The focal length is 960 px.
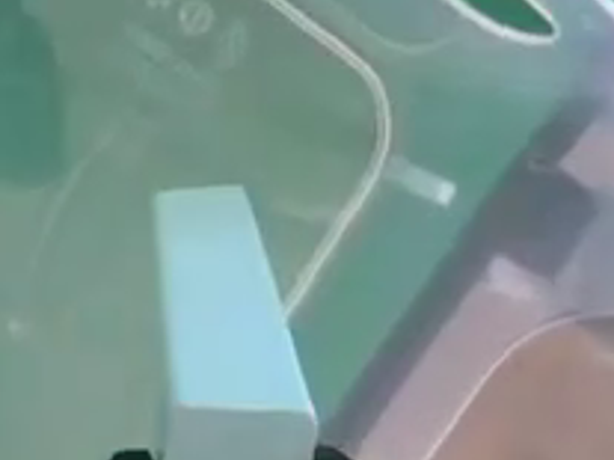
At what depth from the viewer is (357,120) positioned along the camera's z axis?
0.229 metres

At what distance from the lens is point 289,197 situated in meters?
0.227

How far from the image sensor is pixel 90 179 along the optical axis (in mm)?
200

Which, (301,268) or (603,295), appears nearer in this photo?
(603,295)

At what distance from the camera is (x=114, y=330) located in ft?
0.705

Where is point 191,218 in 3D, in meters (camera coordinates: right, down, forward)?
(-0.017, -0.002, 0.135)

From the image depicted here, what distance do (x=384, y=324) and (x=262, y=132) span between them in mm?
66

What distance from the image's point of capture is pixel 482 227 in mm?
261

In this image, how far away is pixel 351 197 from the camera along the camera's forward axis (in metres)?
0.236

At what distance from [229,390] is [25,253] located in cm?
11.9

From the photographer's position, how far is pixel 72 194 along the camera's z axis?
0.199m

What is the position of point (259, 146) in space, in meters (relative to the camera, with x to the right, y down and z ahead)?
(-0.011, -0.018, 0.218)

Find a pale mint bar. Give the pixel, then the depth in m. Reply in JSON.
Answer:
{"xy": [229, 363], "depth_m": 0.097}

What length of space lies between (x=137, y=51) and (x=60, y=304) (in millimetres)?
56

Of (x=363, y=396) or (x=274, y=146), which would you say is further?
(x=363, y=396)

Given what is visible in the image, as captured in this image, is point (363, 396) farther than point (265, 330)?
Yes

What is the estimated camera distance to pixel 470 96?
0.244 metres

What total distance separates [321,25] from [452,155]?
0.051 meters
